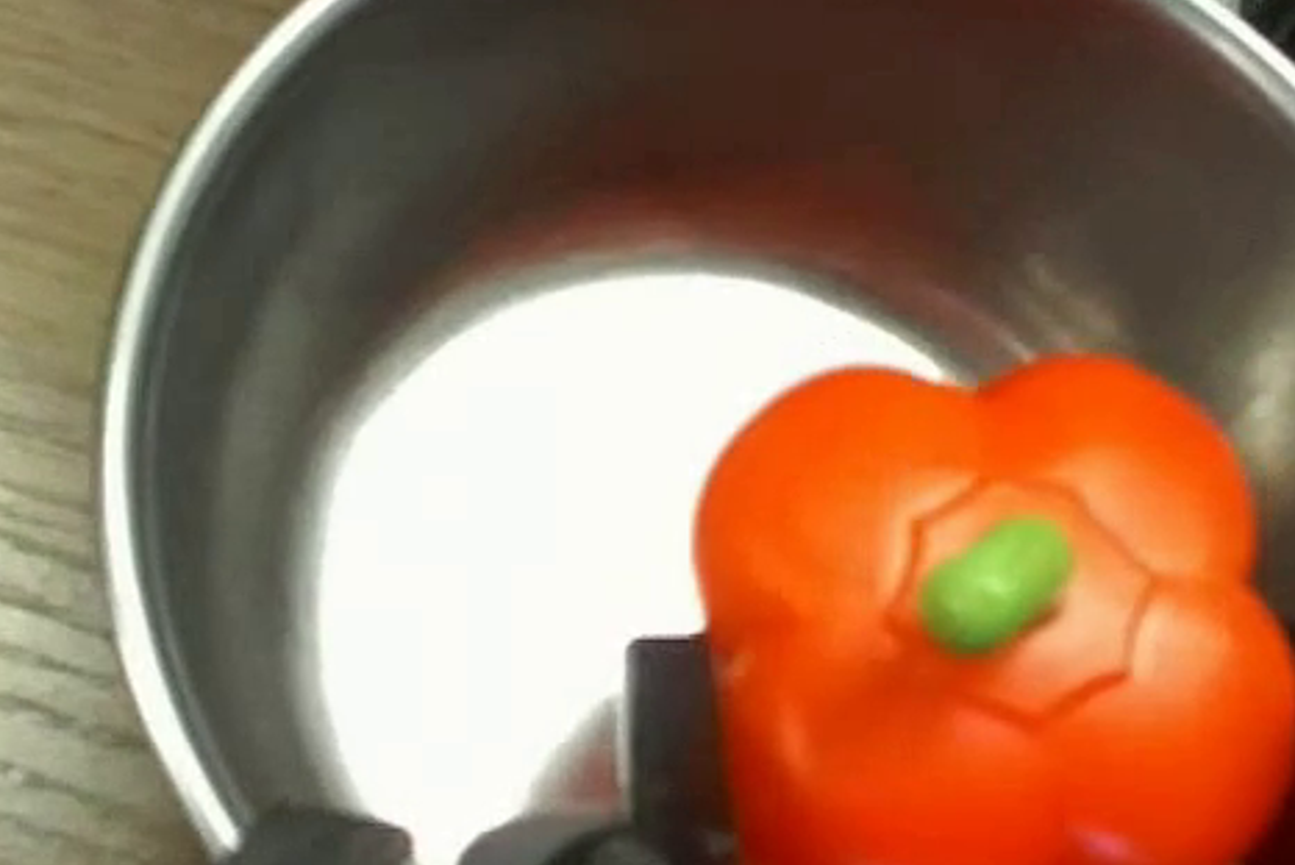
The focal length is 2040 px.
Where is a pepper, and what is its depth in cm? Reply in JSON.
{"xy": [940, 791], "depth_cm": 14.8}
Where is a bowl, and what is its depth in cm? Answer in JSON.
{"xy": [673, 29], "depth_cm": 20.4}
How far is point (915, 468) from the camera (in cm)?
15.8
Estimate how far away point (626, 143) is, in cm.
21.6
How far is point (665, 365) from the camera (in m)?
0.223
